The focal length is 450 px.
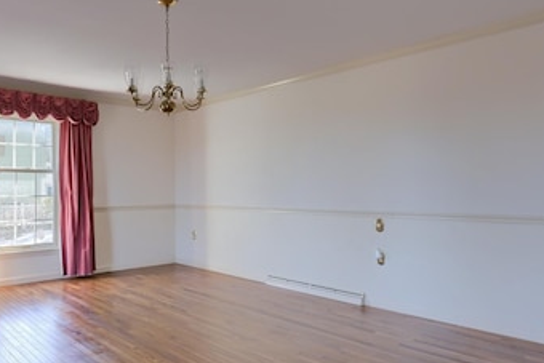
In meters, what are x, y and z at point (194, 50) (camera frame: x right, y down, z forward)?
(-0.73, -1.19, 4.03)

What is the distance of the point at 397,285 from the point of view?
4428mm

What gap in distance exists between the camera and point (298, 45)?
410 cm

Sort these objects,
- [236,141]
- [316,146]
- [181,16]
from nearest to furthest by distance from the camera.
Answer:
[181,16] < [316,146] < [236,141]

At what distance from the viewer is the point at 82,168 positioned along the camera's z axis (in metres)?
5.62

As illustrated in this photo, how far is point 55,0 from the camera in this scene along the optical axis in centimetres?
283

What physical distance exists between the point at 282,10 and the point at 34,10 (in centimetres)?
175

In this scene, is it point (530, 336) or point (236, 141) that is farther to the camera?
point (236, 141)

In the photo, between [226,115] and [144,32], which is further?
[226,115]

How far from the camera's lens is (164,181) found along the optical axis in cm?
675

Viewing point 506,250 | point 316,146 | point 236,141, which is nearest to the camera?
point 506,250

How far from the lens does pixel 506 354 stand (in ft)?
11.2

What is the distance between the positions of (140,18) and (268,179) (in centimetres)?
282

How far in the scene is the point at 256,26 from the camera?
11.6ft

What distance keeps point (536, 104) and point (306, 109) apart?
86.5 inches

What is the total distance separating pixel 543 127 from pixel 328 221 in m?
2.08

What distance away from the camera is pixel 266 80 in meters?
5.38

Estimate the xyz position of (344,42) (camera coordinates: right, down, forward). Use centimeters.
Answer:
(60, -122, 409)

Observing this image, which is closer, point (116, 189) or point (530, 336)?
point (530, 336)

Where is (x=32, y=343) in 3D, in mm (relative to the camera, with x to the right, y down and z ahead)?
(-1869, 1260, 3197)

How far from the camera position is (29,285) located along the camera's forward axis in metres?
5.10

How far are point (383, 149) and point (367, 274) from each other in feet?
4.12

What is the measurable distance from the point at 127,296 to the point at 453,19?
13.1 feet
